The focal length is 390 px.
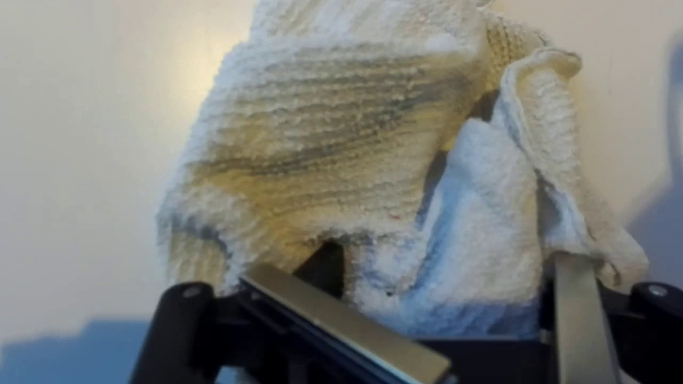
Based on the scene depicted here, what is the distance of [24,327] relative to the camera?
0.427ft

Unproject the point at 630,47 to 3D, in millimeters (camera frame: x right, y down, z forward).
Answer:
(143, -73, 195)

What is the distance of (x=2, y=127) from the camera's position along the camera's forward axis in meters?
0.128

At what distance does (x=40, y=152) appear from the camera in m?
0.131

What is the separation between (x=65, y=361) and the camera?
133 millimetres

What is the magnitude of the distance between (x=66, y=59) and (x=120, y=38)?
18mm

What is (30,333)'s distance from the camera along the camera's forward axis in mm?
130

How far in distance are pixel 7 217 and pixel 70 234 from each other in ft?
0.063

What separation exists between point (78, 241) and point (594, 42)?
237 mm

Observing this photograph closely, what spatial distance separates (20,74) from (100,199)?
4.8cm

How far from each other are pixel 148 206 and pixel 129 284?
0.028 m

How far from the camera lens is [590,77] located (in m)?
0.189

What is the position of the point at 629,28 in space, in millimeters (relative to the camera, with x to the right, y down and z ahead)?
(142, -82, 195)

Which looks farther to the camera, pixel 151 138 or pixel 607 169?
pixel 607 169

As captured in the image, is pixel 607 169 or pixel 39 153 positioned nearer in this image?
pixel 39 153

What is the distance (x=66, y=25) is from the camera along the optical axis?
0.133 meters

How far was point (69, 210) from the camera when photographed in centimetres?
13.4

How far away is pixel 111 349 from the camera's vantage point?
0.136 m

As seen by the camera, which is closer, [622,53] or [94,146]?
[94,146]

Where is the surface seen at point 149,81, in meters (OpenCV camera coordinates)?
(-0.069, -0.040, 0.139)

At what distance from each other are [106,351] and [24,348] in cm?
2.5
